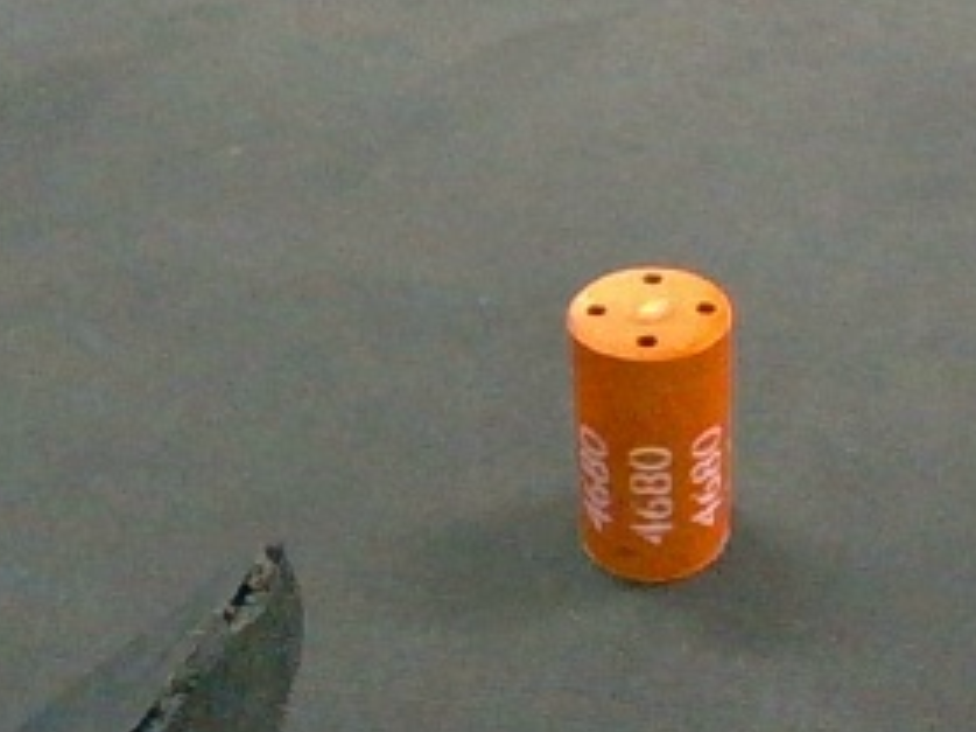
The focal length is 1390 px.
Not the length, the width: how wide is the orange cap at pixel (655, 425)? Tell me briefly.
The breadth of the orange cap at pixel (655, 425) is about 0.044 meters.

